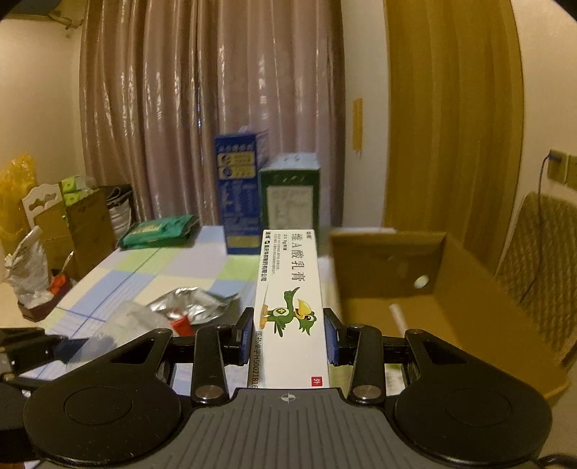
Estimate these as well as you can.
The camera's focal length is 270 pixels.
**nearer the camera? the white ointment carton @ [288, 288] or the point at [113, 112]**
The white ointment carton @ [288, 288]

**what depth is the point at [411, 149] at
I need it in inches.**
Roughly 25.4 in

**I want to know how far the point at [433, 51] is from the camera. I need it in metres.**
Roughly 0.509 m

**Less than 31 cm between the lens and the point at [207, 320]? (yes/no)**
No

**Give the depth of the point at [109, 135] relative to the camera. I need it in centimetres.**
Roughly 144.1 cm

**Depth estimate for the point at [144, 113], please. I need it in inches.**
Roughly 53.4 in

